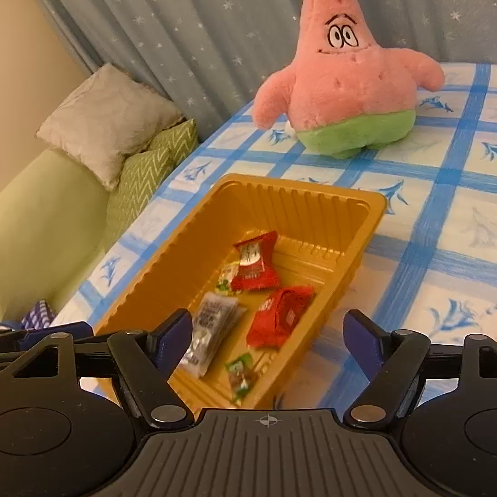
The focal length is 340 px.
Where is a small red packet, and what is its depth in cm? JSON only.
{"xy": [257, 273], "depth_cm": 33.1}
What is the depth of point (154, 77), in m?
1.154
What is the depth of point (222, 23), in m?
0.779
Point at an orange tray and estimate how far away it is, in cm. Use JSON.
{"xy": [325, 226], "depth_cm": 32.7}
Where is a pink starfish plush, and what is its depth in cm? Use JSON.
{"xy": [345, 92], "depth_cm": 33.7}
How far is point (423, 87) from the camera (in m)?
0.369
